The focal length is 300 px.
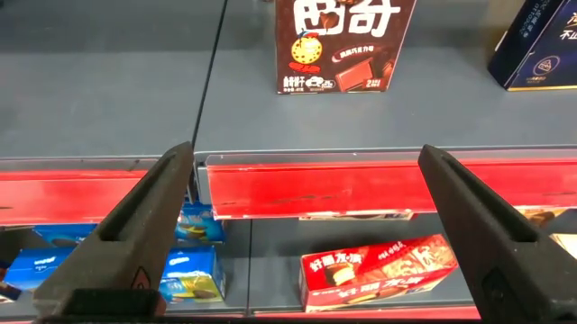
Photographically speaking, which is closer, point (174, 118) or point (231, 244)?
point (174, 118)

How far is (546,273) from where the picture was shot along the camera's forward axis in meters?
0.07

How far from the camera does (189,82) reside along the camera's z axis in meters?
0.24

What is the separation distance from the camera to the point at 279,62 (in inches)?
8.40

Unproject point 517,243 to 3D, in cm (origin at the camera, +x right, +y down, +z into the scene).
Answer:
(5.9, 2.1, 7.5)

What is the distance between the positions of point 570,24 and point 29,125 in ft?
1.28

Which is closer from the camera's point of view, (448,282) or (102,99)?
(102,99)

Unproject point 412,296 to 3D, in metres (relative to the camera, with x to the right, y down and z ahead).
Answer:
(0.220, 0.238, 0.511)

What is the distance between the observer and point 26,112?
22.3cm

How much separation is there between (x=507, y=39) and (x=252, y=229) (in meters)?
0.49

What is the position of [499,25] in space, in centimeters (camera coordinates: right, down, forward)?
(22.4, -14.3, 30.5)

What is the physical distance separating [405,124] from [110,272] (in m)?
0.20

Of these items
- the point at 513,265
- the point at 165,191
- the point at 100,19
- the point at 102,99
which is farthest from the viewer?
the point at 100,19

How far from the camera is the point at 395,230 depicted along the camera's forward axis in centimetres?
57.6

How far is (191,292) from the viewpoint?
1.548ft

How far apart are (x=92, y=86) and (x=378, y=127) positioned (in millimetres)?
232

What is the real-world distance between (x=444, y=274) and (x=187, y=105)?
472 mm

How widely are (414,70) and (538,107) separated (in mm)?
96

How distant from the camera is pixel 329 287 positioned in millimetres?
428

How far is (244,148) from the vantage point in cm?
19.9

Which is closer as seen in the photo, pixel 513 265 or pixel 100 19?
pixel 513 265

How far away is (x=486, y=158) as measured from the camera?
19.8cm

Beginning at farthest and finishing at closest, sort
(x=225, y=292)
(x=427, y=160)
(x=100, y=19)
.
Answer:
1. (x=225, y=292)
2. (x=100, y=19)
3. (x=427, y=160)
